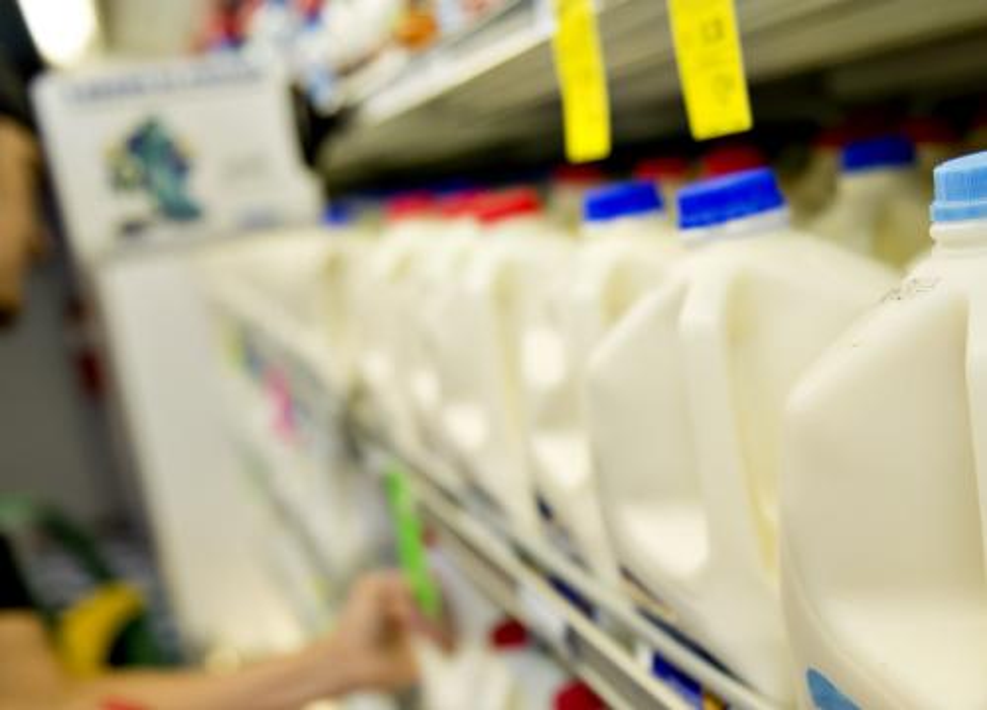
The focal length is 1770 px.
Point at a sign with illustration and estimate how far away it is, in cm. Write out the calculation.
Position in the image: (172, 152)
Edges: (46, 146), (299, 156)
Span in the image = sqrt((299 - 46)**2 + (156 - 146)**2) = 253 px
Physical span ~ 29.9 cm
Distance from the camera = focal length * physical span / span in the image = 1770 * 29.9 / 253 = 209.2 cm
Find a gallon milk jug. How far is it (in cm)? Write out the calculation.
Position in the image: (571, 344)
Edges: (555, 537), (622, 186)
Span in the image = sqrt((622 - 555)**2 + (537 - 186)**2) = 357 px
Physical span ~ 17.2 cm
Distance from the camera = focal length * physical span / span in the image = 1770 * 17.2 / 357 = 85.3 cm
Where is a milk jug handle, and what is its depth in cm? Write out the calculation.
Position in the image: (715, 413)
Edges: (703, 281), (731, 555)
Span in the image = sqrt((731 - 703)**2 + (555 - 281)**2) = 275 px
Physical span ~ 11.2 cm
Distance from the camera = focal length * physical span / span in the image = 1770 * 11.2 / 275 = 72.1 cm
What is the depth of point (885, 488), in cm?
64.8
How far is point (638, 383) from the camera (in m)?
0.764
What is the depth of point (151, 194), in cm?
211.0
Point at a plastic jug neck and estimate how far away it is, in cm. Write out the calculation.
Position in the image: (739, 227)
Edges: (683, 239), (788, 217)
Span in the image = sqrt((788 - 683)**2 + (239 - 217)**2) = 107 px
Physical span ~ 4.5 cm
Distance from the camera = focal length * physical span / span in the image = 1770 * 4.5 / 107 = 74.4 cm
